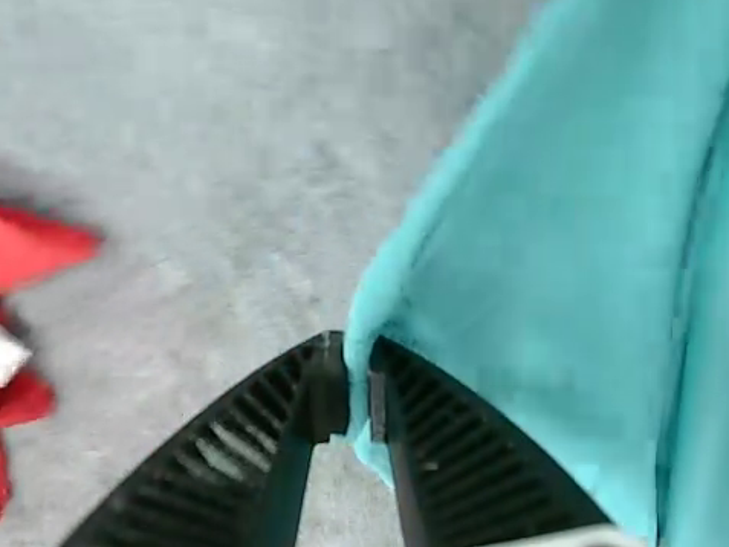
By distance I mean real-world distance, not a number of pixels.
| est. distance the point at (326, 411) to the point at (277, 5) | 13 cm |
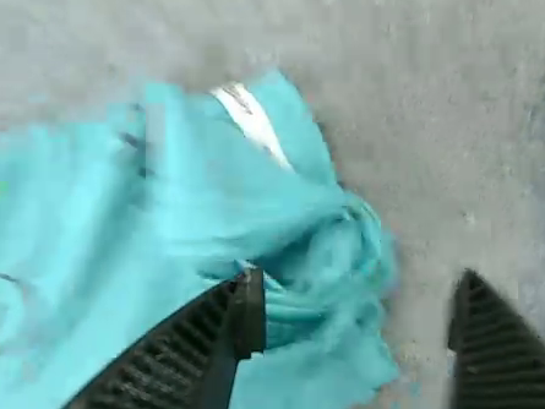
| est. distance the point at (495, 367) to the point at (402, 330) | 15 cm |
